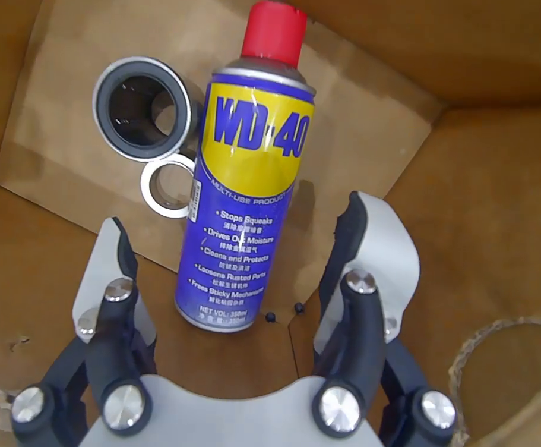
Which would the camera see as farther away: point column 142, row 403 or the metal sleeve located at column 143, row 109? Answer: The metal sleeve located at column 143, row 109
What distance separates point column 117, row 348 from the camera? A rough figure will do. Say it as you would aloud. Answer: Sixty-five millimetres
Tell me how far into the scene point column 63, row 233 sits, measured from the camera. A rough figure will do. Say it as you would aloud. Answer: Two hundred three millimetres
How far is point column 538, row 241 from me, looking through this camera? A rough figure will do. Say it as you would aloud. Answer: One hundred twelve millimetres
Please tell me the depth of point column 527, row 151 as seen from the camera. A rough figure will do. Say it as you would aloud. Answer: One hundred thirty-two millimetres
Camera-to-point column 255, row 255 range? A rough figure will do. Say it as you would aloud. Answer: One hundred seventy-one millimetres
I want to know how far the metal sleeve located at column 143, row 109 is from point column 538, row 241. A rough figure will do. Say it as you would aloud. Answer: Two hundred fourteen millimetres
